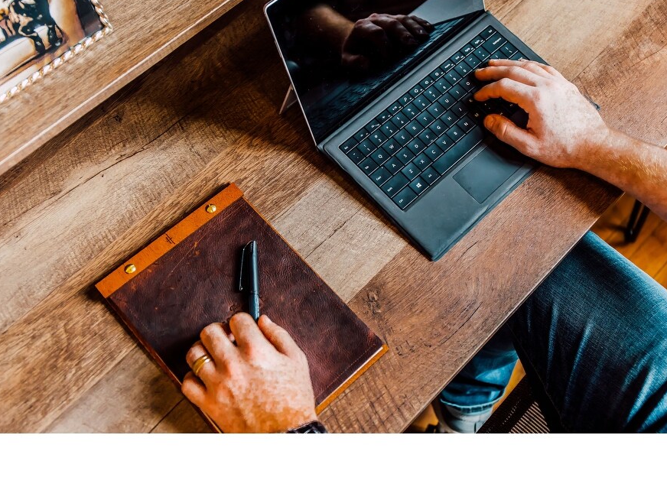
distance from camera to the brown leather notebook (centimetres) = 108.8
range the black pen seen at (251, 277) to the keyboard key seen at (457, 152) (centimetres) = 30.5
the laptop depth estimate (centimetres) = 121.5
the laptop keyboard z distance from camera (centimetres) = 119.2
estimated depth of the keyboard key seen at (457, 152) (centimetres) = 118.0
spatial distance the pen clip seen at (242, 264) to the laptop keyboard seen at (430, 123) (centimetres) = 30.1
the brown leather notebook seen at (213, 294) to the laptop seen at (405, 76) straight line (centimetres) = 37.6
